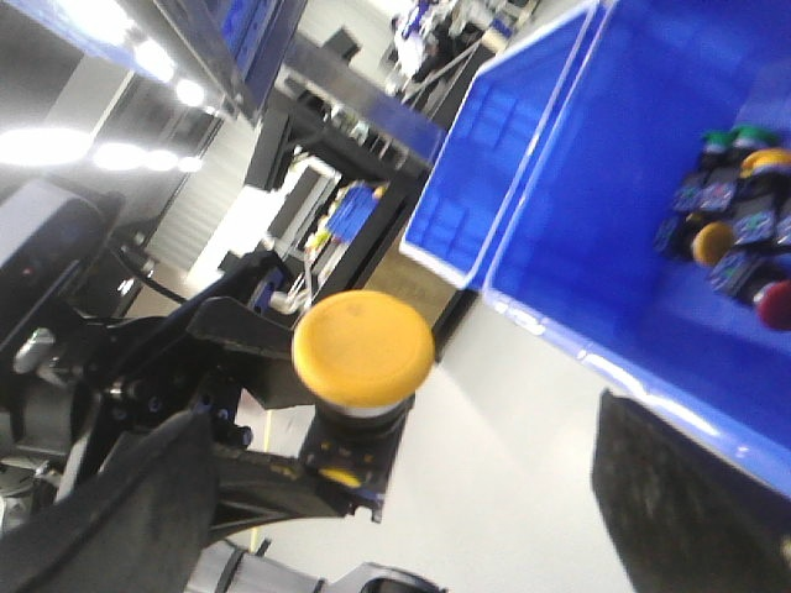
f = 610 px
From the gripper's fingertips, what is the position of the yellow button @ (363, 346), in inches? Axes: x forward, y right, z down. -> (1.8, -0.4, -0.6)
